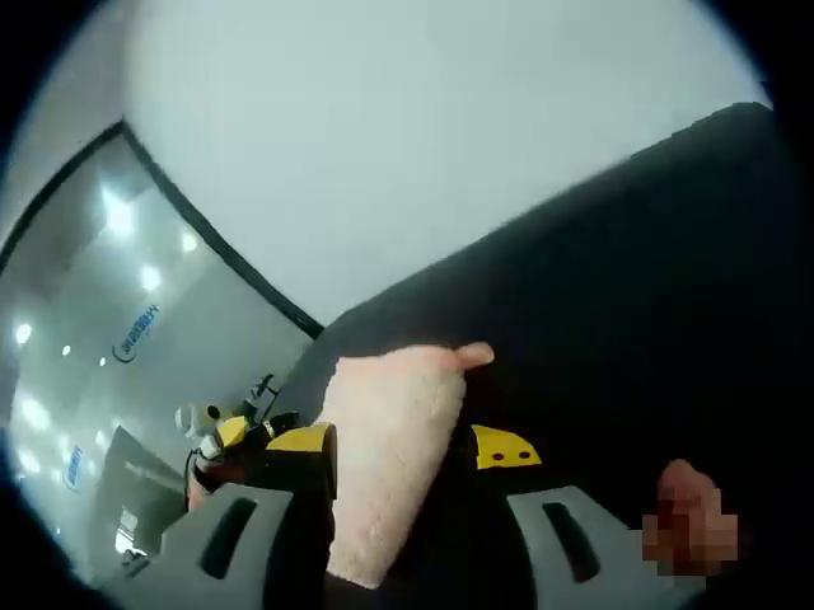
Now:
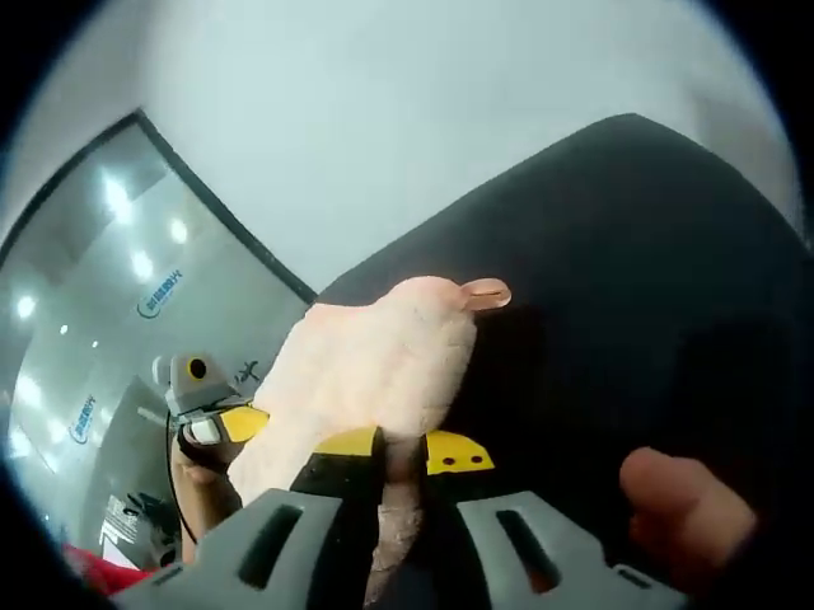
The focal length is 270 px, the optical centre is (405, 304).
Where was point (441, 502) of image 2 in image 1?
on the gripper
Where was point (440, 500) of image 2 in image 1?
on the gripper
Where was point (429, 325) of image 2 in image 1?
moved
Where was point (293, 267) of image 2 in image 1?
[290, 292]
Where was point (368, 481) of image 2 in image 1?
on the gripper
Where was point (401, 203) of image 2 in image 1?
[428, 211]
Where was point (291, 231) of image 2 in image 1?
[280, 251]
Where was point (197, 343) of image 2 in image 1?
[184, 390]
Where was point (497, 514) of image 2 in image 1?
on the gripper
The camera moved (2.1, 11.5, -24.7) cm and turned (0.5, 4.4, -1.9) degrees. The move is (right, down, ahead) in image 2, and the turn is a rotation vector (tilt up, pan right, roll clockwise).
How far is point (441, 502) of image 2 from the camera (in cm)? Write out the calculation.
Match in image 1: it moves with the camera, so can't triangulate
Depth: about 6.2 cm
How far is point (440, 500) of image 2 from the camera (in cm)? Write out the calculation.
Match in image 1: it moves with the camera, so can't triangulate
Depth: about 6.3 cm
